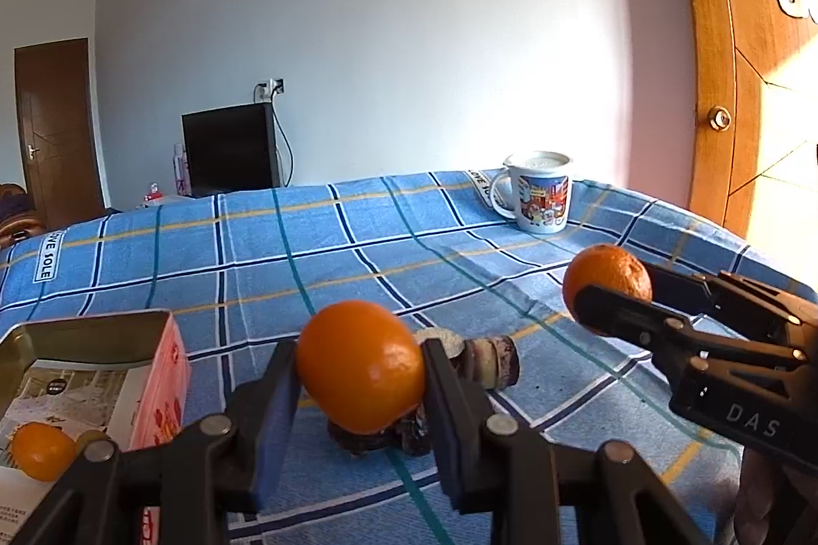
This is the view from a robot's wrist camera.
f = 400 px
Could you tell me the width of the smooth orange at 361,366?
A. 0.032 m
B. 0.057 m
A.

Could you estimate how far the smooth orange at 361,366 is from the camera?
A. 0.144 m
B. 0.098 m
B.

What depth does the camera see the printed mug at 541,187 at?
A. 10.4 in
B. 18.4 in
B.

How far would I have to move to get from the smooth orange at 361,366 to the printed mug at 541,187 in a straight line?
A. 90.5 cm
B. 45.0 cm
B.

